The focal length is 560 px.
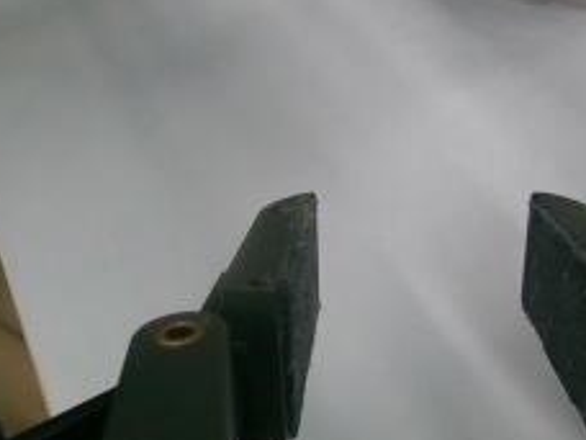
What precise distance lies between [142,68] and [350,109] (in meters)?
0.112

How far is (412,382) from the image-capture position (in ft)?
0.535

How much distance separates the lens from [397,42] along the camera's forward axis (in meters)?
0.229

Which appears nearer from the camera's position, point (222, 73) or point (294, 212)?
point (294, 212)

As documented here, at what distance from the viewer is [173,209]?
0.753 feet

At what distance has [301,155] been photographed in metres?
0.219

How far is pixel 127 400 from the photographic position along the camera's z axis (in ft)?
0.200

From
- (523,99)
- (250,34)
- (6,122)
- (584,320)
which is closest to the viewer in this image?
(584,320)

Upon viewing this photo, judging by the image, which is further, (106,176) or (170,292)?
(106,176)

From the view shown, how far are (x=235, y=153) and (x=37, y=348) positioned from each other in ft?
0.337

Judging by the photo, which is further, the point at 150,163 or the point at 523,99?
the point at 150,163

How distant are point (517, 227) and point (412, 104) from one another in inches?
2.63

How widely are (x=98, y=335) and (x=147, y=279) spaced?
2.6 cm

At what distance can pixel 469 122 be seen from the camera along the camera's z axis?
7.80 inches

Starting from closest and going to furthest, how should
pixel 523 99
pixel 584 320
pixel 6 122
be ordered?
pixel 584 320, pixel 523 99, pixel 6 122

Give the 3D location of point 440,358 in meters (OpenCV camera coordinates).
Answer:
(0.044, 0.042, 0.163)

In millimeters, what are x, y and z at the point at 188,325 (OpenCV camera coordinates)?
(-12, 13, 72)

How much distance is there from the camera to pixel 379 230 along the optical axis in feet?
0.626

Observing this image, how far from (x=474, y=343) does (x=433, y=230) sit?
0.134ft

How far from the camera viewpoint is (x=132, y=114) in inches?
10.40

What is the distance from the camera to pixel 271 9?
0.870 ft

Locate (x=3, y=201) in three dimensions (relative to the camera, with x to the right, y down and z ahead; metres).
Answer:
(-0.125, -0.008, 0.267)

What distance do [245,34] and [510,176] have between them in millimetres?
143
